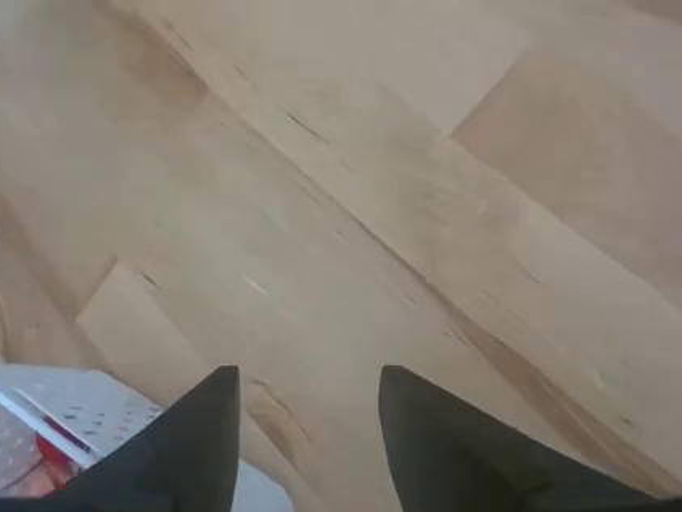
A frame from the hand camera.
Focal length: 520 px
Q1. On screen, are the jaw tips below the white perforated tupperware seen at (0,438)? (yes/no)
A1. no

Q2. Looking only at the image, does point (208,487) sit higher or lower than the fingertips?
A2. lower

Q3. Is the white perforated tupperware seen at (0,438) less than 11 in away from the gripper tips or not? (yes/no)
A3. yes

